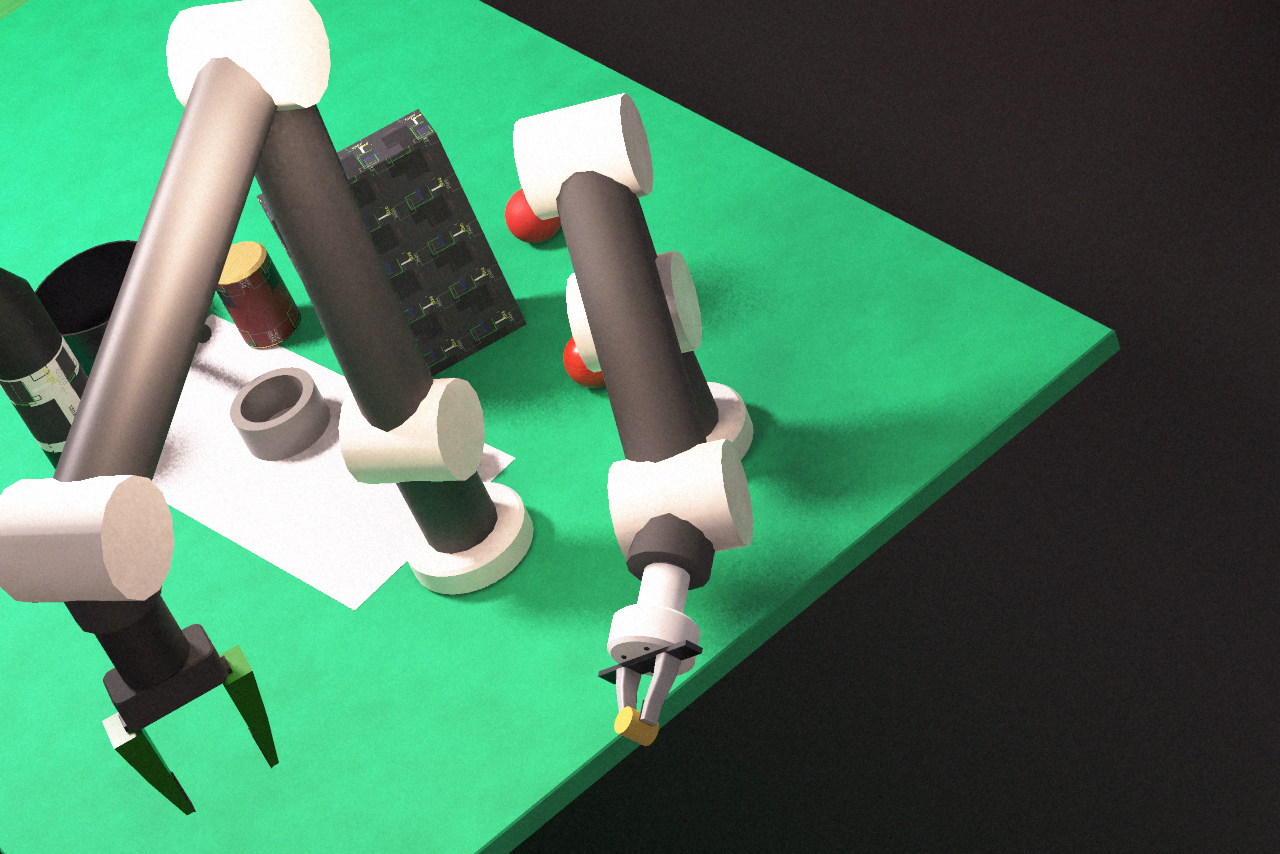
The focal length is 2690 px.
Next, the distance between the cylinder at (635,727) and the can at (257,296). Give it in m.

0.97

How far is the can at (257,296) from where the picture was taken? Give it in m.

3.12

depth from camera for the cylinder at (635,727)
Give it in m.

2.37

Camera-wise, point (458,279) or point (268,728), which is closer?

point (268,728)

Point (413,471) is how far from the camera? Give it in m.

2.65

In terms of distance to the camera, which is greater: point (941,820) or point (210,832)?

point (941,820)

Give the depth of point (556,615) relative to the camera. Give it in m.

2.68

